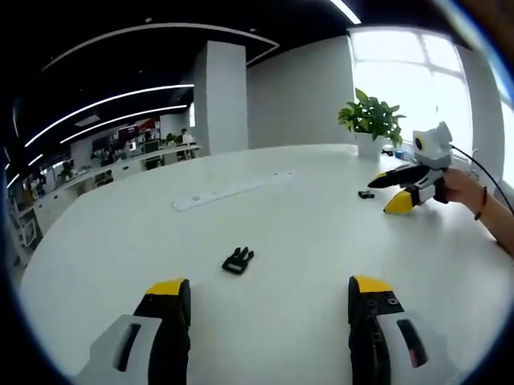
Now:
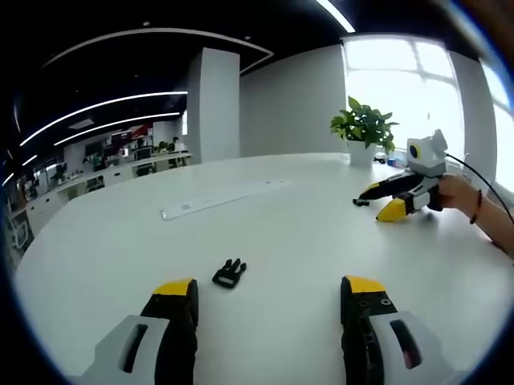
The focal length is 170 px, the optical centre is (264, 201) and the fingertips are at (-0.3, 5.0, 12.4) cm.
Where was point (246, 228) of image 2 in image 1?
[254, 219]
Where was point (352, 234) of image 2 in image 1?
[356, 226]
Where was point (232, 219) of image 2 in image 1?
[240, 210]
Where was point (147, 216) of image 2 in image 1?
[156, 209]
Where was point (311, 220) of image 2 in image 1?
[317, 211]
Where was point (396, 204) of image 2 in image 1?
[402, 197]
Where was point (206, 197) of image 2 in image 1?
[216, 189]
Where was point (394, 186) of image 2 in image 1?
[401, 176]
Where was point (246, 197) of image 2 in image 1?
[255, 189]
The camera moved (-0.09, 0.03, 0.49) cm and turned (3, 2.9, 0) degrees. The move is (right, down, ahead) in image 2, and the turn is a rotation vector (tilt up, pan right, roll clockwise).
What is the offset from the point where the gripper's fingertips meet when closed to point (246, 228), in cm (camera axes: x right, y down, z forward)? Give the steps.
Same point in image 1: (254, 219)
Lens distortion: small
Corrected for the turn = (254, 219) rotated by (-3, -2.9, 0) degrees = (245, 228)
Parallax in x = 245 - 246 = -1 px, too small to triangulate
Depth ~ 19.1 cm
Right of the camera ~ -2.1 cm
Down from the camera ~ 3.2 cm
From the fingertips = (right, down, depth) - fingertips = (-2.1, 3.2, 19.1) - (-0.3, 5.0, 12.4) = (-1.8, -1.8, 6.7) cm
Is that point where the fingertips would close? no
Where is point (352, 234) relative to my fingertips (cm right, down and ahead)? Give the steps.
Same point in image 1: (356, 226)
Lens distortion: too large to triangulate
Depth ~ 17.3 cm
Right of the camera ~ 10.0 cm
Down from the camera ~ 3.8 cm
From the fingertips = (right, down, depth) - fingertips = (10.0, 3.8, 17.3) - (-0.3, 5.0, 12.4) = (10.3, -1.2, 4.9) cm
Is that point where the fingertips would close? no
